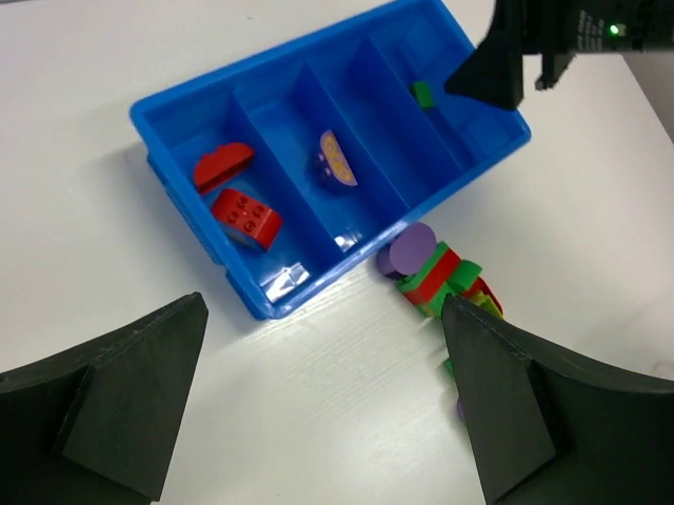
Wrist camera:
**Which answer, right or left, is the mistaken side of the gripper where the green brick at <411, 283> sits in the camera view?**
Left.

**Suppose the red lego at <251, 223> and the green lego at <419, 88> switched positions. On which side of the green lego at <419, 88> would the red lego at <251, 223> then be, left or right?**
Right.

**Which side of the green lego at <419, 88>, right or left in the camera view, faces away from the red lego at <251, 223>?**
Right.

